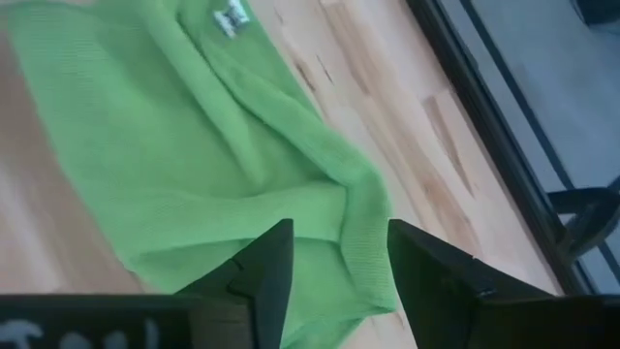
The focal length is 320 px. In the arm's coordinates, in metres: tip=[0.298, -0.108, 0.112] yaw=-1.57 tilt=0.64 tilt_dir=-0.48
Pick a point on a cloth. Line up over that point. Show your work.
Cloth: at (195, 145)
Spot straight below the gripper: (268, 234)
Gap right in the picture: about -0.055 m
Gap up in the picture: about 0.060 m
Picture right, in the arm's axes = (cos(yaw), sin(yaw)) = (cos(-1.57), sin(-1.57)) = (0.001, -1.000)
Picture up, in the arm's axes = (-sin(yaw), cos(yaw)) = (1.000, 0.001)
Move = gap right * picture right + gap up * picture up = -0.055 * (0.001, -1.000) + 0.060 * (1.000, 0.001) = (0.060, 0.055) m
Goal = tip + move = (0.298, -0.108) + (0.060, 0.055) = (0.358, -0.053) m
Distance to move = sqrt(0.060^2 + 0.055^2) = 0.081 m
Lined up before moving (within 0.02 m)? 0.081 >= 0.02, so no
